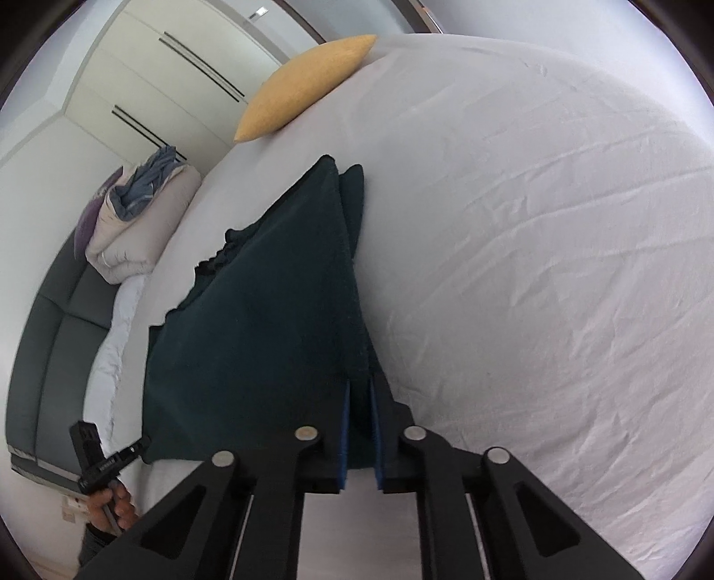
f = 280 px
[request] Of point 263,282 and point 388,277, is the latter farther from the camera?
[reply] no
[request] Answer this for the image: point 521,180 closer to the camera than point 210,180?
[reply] yes
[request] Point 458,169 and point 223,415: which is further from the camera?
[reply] point 223,415
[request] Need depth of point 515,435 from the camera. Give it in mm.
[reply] 84 millimetres
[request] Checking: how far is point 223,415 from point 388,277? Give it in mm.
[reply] 163 millimetres
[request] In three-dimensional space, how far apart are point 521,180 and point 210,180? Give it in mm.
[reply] 1276 millimetres
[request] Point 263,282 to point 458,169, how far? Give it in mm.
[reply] 164 millimetres
